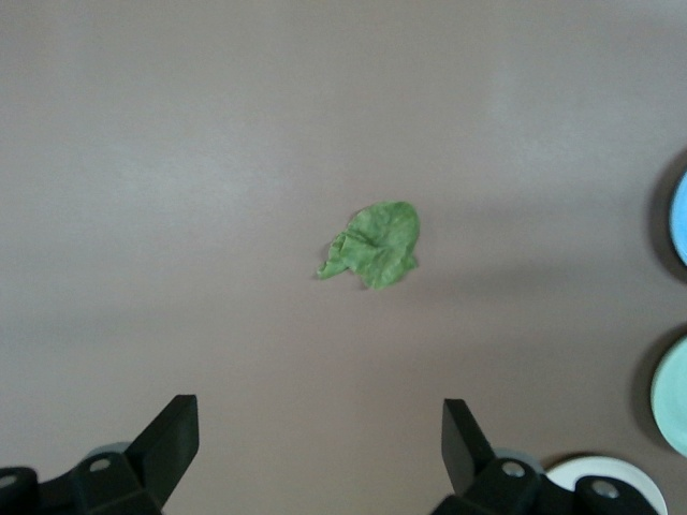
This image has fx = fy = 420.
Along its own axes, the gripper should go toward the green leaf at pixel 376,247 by 4.6 cm right and 5.0 cm up.
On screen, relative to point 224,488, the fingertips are higher.
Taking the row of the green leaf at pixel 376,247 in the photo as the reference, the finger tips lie below it.
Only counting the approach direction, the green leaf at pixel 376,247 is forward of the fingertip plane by 35.6 cm.
